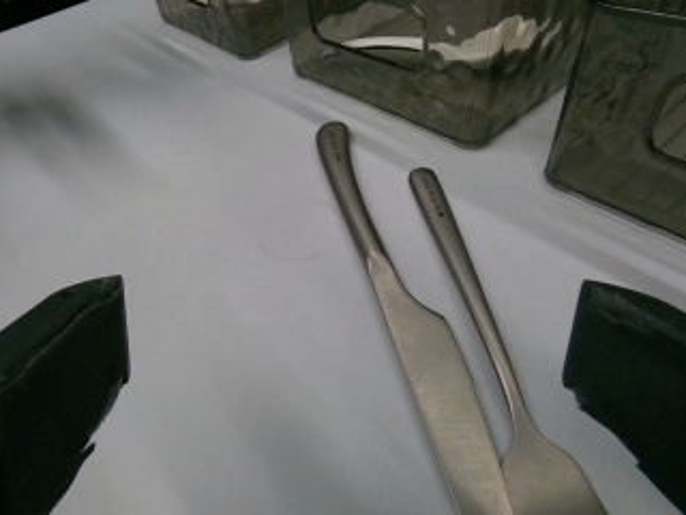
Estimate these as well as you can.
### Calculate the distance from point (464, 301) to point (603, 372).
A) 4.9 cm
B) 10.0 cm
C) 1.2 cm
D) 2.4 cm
B

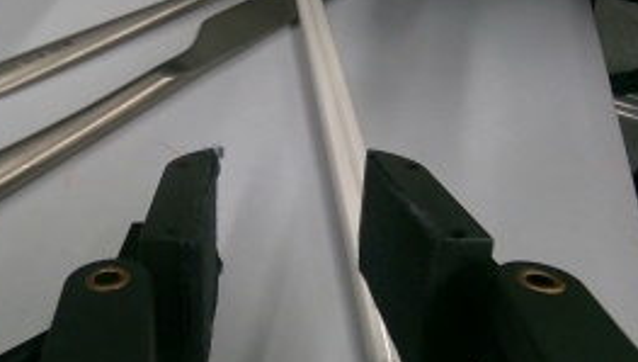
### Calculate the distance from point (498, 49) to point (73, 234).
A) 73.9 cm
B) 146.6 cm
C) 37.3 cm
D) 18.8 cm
D

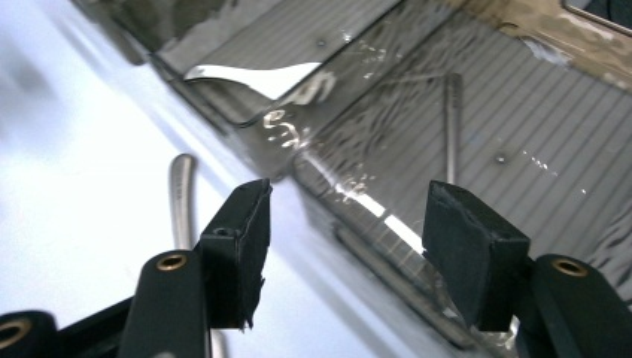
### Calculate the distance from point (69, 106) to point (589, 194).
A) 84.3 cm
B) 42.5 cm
B

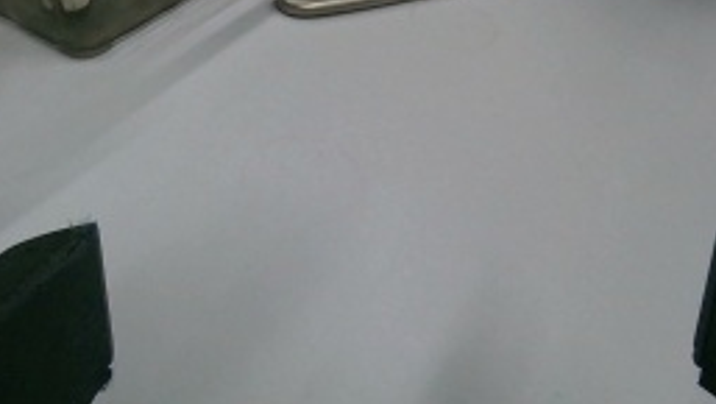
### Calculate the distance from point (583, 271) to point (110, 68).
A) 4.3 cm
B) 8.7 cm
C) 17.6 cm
C

